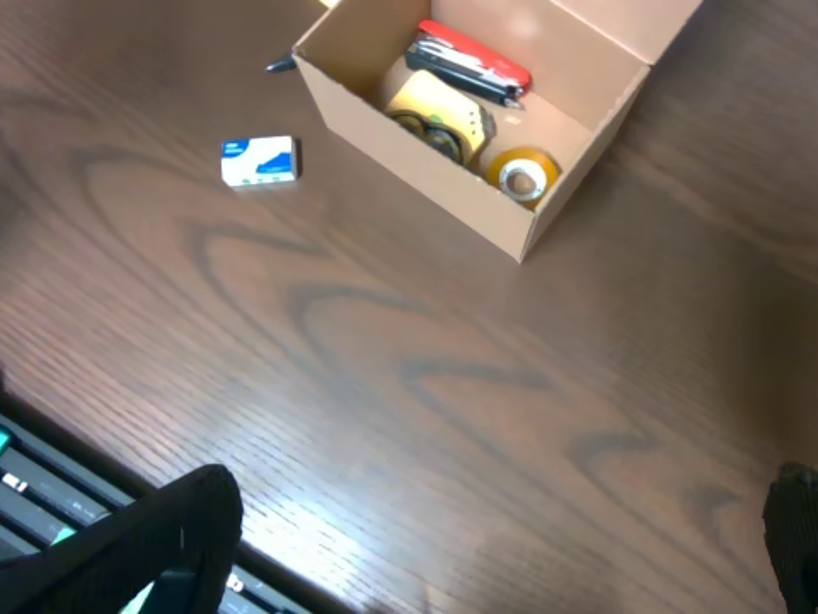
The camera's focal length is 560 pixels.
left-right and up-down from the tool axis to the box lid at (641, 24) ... 9.6 centimetres right, 8.9 centimetres up
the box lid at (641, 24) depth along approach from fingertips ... 34.0 centimetres
